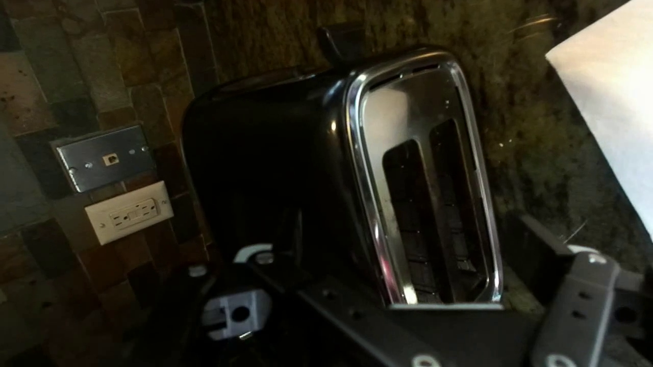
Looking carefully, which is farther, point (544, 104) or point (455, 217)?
point (455, 217)

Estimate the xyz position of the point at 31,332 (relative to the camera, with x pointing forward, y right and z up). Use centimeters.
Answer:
(59.1, -47.0, -23.3)

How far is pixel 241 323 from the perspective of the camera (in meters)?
0.12

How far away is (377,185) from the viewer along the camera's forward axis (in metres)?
0.21

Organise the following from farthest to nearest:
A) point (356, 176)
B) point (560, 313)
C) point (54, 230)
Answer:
point (54, 230), point (356, 176), point (560, 313)

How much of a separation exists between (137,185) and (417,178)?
0.52 metres

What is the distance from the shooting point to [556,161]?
25.9 centimetres

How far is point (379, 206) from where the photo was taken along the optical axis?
21.3 cm

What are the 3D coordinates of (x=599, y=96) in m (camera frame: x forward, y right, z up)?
(0.223, 0.160, 0.052)

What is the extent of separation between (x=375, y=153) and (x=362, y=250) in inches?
2.23

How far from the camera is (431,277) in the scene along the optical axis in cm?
27.0

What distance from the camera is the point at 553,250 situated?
12.6 cm

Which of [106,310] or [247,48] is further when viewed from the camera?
[106,310]

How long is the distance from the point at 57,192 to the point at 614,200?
2.133 ft

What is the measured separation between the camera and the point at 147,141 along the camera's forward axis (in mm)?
596

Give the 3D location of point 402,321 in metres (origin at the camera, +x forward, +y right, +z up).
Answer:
(0.079, 0.016, -0.029)

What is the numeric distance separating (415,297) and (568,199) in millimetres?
132

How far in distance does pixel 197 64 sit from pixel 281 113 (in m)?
0.45

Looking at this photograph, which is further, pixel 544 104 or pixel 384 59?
pixel 544 104

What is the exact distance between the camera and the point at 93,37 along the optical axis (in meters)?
0.50

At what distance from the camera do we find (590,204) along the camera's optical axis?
25.4 cm

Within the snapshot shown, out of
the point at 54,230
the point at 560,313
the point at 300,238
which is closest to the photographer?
the point at 560,313

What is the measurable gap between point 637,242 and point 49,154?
2.137 ft
